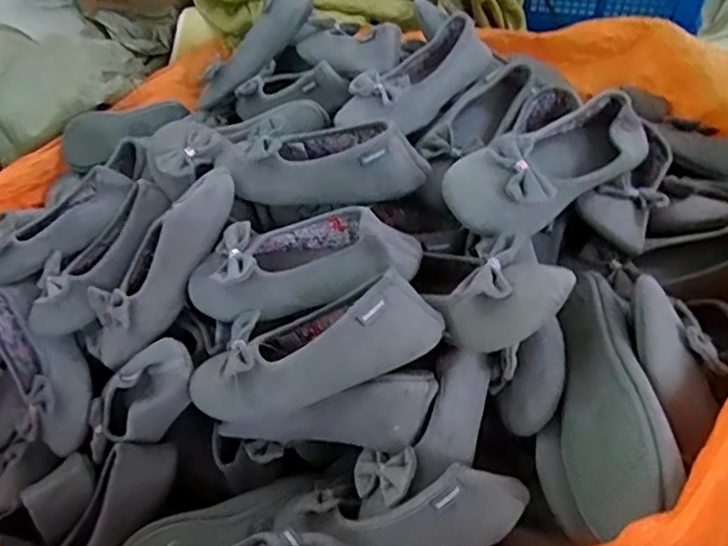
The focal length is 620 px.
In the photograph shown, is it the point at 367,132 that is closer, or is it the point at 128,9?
the point at 367,132

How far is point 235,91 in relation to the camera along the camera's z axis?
91.7cm

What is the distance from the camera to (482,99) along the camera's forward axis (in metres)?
0.755

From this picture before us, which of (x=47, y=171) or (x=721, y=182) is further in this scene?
(x=47, y=171)

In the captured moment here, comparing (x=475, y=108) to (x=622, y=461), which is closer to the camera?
(x=622, y=461)

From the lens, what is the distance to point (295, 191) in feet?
2.225

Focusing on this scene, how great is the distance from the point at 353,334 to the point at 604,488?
22.9 cm

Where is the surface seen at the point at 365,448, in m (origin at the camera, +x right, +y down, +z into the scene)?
(0.001, 0.158, 0.557)

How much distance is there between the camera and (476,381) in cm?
55.0

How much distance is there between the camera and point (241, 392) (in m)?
0.556

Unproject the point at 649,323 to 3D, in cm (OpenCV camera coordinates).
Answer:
(22.9, 4.1, 49.5)

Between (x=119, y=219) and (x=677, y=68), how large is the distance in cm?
81.9

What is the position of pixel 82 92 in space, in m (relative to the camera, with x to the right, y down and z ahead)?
(-0.478, -0.306, 1.075)

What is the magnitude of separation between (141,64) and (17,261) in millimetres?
695

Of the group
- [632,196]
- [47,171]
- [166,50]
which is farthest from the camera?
[166,50]

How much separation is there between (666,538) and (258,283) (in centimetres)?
39.9

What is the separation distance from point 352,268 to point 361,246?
0.024 meters

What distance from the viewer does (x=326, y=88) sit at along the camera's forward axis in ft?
2.627

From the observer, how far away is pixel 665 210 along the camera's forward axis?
688 mm

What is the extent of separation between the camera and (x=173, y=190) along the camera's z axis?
0.702 meters

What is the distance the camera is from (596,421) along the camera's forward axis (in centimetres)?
49.2

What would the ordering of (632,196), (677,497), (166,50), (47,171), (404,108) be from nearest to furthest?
(677,497) → (632,196) → (404,108) → (47,171) → (166,50)

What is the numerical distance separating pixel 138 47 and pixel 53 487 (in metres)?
0.998
